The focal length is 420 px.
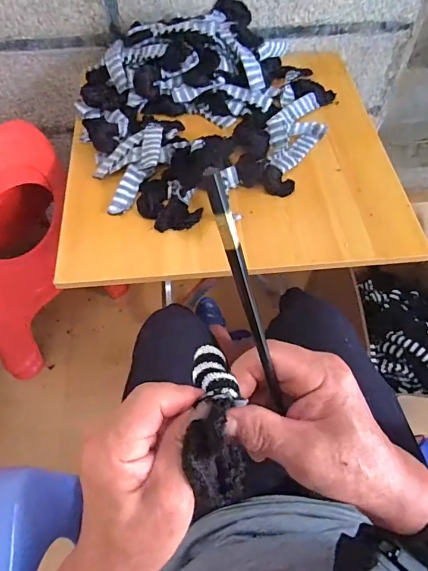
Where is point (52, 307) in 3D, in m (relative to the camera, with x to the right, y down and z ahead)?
(-0.451, 0.062, 1.168)

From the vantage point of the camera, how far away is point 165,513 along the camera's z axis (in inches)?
8.46

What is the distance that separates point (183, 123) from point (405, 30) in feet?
2.097

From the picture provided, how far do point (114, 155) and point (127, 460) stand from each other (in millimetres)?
660

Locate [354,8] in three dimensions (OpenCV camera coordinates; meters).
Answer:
(0.328, -0.647, 0.977)

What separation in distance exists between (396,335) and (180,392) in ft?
2.780

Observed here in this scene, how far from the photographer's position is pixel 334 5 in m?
0.964

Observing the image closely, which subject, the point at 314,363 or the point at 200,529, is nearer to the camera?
the point at 314,363

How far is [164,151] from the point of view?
75.8 cm

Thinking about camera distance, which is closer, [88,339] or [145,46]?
[145,46]

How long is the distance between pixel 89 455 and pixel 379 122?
1.280 m

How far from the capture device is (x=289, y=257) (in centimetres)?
67.6

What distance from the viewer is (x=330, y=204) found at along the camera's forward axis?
719mm

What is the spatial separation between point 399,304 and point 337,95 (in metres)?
0.506

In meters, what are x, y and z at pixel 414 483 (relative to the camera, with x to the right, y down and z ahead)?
(0.122, 0.121, 0.256)

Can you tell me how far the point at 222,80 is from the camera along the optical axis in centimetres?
84.9

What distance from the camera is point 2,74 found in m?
0.989

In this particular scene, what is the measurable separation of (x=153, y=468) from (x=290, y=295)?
51.0 centimetres

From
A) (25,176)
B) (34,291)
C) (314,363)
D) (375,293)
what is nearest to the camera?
(314,363)

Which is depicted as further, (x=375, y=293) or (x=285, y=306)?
(x=375, y=293)

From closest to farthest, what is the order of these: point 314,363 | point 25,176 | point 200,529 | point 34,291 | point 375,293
1. point 314,363
2. point 200,529
3. point 25,176
4. point 34,291
5. point 375,293

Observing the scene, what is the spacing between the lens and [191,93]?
85.3 centimetres

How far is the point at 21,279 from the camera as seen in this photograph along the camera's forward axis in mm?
862
